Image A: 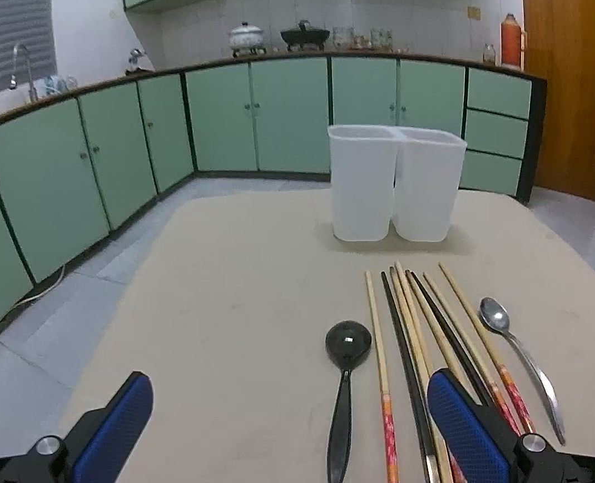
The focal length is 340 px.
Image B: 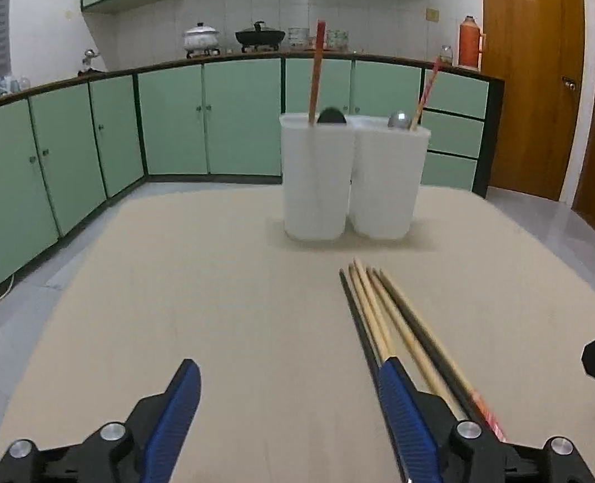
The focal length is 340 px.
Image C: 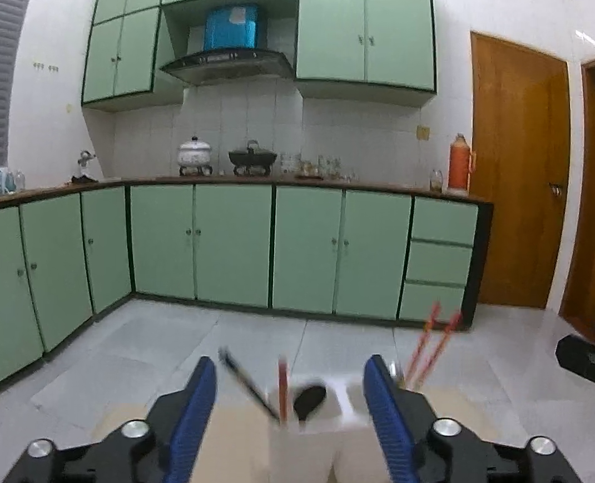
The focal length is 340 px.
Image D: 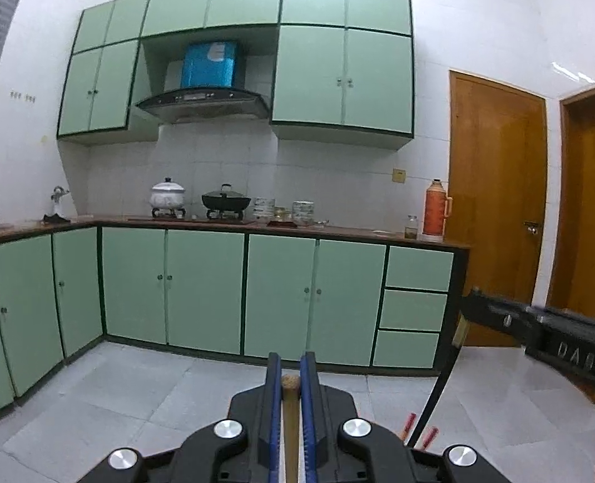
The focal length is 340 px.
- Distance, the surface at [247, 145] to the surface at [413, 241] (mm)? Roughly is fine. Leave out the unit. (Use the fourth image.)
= 1287
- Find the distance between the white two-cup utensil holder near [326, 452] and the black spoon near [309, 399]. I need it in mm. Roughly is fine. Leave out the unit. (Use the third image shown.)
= 60
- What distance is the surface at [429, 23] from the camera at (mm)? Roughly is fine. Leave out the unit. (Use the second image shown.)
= 1836
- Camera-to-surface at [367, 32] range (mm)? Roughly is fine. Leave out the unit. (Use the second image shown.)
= 1955
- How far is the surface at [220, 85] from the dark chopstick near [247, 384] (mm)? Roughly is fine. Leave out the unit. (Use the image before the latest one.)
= 2454
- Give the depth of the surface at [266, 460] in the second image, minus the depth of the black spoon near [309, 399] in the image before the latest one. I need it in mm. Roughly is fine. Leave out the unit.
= -173
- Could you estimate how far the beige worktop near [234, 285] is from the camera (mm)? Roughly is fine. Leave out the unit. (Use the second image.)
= 292
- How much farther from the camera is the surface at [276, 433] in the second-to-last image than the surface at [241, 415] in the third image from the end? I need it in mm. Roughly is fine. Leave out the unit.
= 97
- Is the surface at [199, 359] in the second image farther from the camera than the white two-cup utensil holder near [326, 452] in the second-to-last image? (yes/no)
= no
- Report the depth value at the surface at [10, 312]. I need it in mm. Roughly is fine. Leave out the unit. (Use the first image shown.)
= 1043
